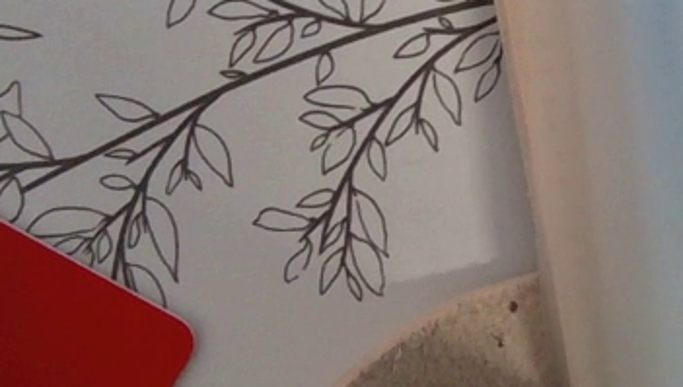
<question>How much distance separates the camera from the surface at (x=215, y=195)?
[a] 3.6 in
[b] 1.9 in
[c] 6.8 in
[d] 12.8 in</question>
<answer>a</answer>
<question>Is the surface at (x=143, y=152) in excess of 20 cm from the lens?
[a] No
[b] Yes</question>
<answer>a</answer>
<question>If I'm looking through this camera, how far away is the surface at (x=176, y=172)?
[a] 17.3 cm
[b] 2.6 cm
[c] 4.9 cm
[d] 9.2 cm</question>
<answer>d</answer>
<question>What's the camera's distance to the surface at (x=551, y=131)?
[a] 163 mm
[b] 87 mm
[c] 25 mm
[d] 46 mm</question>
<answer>b</answer>
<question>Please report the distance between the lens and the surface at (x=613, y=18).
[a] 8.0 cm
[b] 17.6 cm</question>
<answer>a</answer>
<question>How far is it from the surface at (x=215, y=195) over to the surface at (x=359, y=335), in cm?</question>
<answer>2.2 cm</answer>
